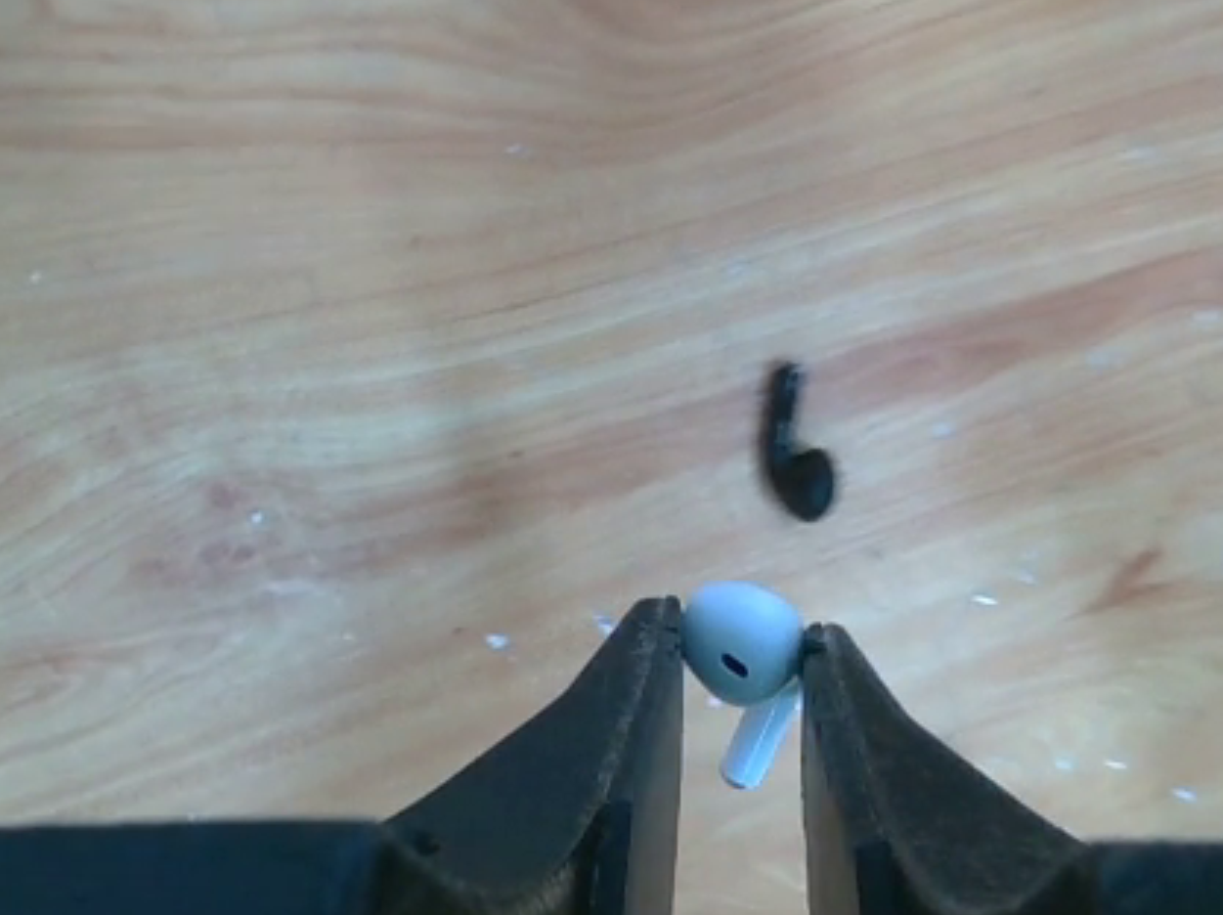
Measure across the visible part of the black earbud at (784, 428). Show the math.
Real size ≈ 3.1 cm
Edges: (768, 378), (815, 520)
Apparent size = √((815 − 768)² + (520 − 378)²) = 150 px
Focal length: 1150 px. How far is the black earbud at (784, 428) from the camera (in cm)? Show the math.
Depth = focal length × real size ÷ apparent size = 1150 × 3.1 ÷ 150 = 23.8 cm
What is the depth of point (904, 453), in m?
0.248
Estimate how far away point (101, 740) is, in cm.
21.5
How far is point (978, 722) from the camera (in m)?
0.261
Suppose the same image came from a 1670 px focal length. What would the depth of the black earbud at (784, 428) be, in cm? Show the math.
Depth = focal length × real size ÷ apparent size = 1670 × 3.1 ÷ 150 = 34.5 cm
